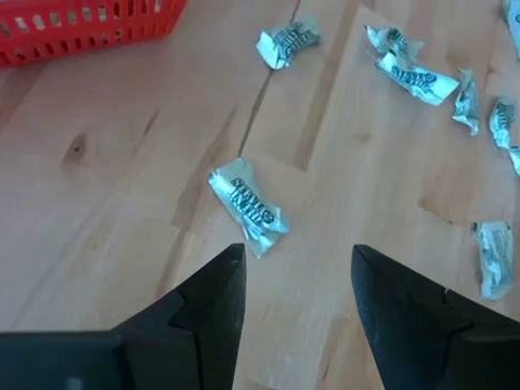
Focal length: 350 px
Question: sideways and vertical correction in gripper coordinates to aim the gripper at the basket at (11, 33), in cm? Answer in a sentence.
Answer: Go 12.7 cm to the left and 7.2 cm up.

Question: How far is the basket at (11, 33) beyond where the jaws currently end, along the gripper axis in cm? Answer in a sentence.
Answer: I'd say 7.6 cm.

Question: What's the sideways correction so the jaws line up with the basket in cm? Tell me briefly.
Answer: Around 12.7 cm to the left.

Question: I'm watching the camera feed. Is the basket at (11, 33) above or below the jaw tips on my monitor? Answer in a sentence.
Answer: The basket at (11, 33) appears above the jaw tips in the photo.

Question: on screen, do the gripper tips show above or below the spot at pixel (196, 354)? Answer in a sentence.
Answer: The gripper tips appear above the spot at pixel (196, 354) in the image.

